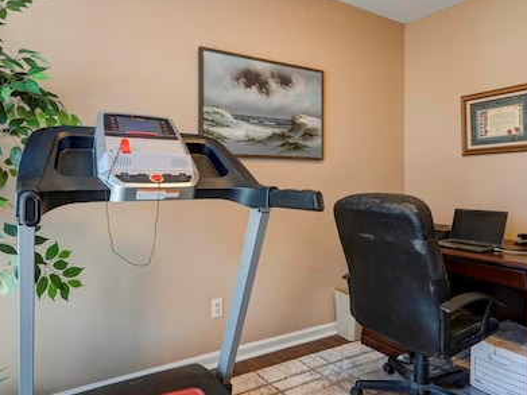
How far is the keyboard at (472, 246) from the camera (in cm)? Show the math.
Edge pixels: (438, 242), (499, 250)
Real size: about 36.0 cm
Apparent size = sqrt((499 - 438)^2 + (250 - 242)^2) = 62 px
Focal length: about 400 px
Depth = focal length * real size / apparent size = 400 * 36.0 / 62 = 232.3 cm
